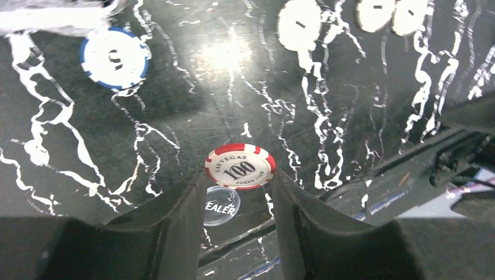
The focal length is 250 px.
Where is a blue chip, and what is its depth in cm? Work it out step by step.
Position in the image: (115, 58)
Endpoints: (106, 87), (121, 28)
Span in pixels = sqrt((121 - 106)**2 + (87 - 28)**2) = 61 px
Physical span ~ 4.0 cm
Distance from the camera = focal length * physical span / span in pixels = 250 * 4.0 / 61 = 16.4 cm
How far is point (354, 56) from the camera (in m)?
0.237
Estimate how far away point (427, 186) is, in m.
0.417
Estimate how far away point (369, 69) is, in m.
0.250
